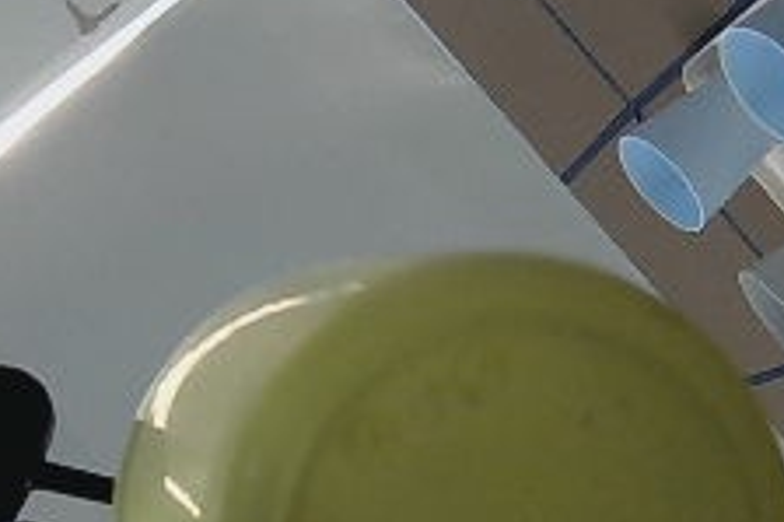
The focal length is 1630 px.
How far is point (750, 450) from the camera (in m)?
0.227
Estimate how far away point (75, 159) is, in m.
2.606
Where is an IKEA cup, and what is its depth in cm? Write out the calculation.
Pixel: (694, 152)
Opposite edges: (658, 112), (734, 194)
Span in pixels = √((734 - 658)² + (194 - 112)²) = 112 px
Real span ≈ 6.9 cm
Distance = focal length · real span / span in pixels = 1630 · 6.9 / 112 = 100.4 cm
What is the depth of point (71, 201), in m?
2.607
